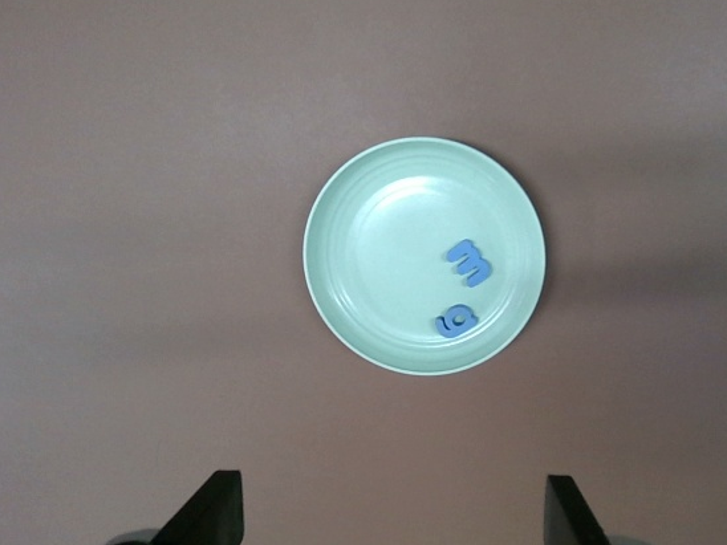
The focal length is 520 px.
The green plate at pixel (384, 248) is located 11.9 in from the end effector's fingertips.
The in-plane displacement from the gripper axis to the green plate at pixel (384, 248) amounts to 1.1 in left and 3.4 in up.
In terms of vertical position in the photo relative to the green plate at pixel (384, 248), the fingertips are further down.
